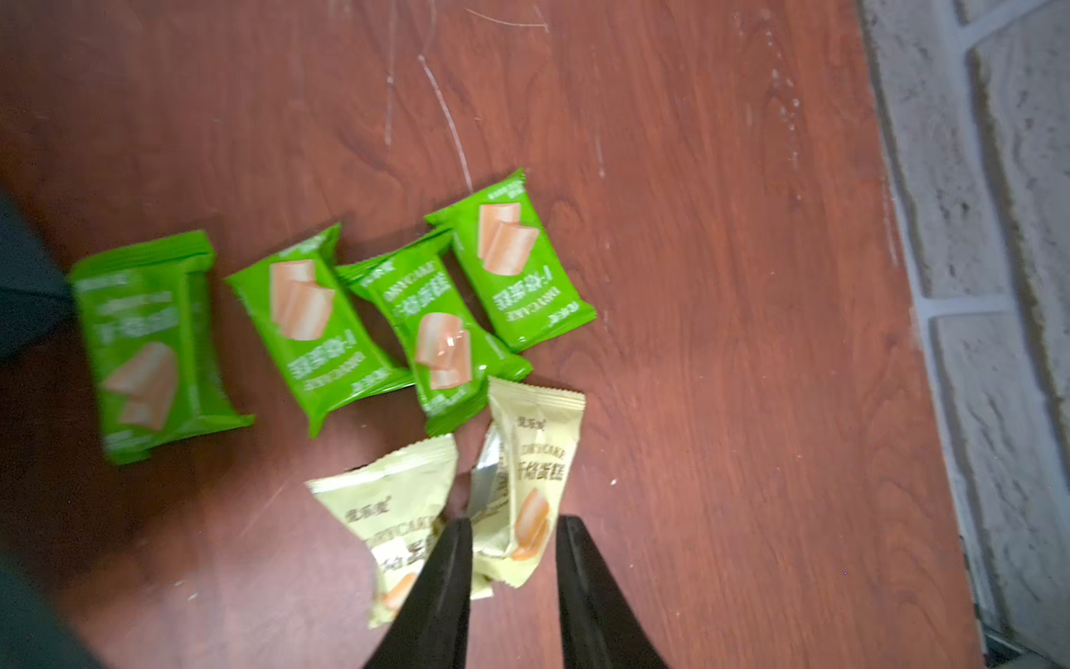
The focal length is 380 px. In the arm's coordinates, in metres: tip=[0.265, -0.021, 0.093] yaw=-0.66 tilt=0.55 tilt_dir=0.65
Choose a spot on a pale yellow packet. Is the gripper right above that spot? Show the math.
Pale yellow packet: pixel (536, 414)
Where the gripper would land: (496, 460)
Error right in the image ≈ 0.016 m
Error up in the image ≈ 0.021 m
Image right, in the arm's axes = (cos(yaw), sin(yaw)) = (cos(-0.66), sin(-0.66)) = (0.790, -0.613)
Image up, in the arm's axes = (-sin(yaw), cos(yaw)) = (0.613, 0.790)
Move = error right × image right + error up × image up = 0.016 × (0.790, -0.613) + 0.021 × (0.613, 0.790) = (0.026, 0.007) m
New position = tip + move = (0.265, -0.021) + (0.026, 0.007) = (0.291, -0.014) m
Length of the move = √(0.026² + 0.007²) = 0.027 m
Lined up (within 0.02 m)? 0.027 ≥ 0.02, so no
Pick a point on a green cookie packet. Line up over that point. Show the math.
Green cookie packet: pixel (142, 284)
Where the gripper would land: (496, 460)
Error right in the image ≈ -0.141 m
Error up in the image ≈ 0.069 m
Image right, in the arm's axes = (cos(yaw), sin(yaw)) = (cos(-0.66), sin(-0.66)) = (0.790, -0.613)
Image up, in the arm's axes = (-sin(yaw), cos(yaw)) = (0.613, 0.790)
Move = error right × image right + error up × image up = -0.141 × (0.790, -0.613) + 0.069 × (0.613, 0.790) = (-0.069, 0.141) m
New position = tip + move = (0.265, -0.021) + (-0.069, 0.141) = (0.196, 0.120) m
Length of the move = √((-0.069)² + 0.141²) = 0.157 m
Lined up before the move (within 0.02 m)? 0.157 ≥ 0.02, so no
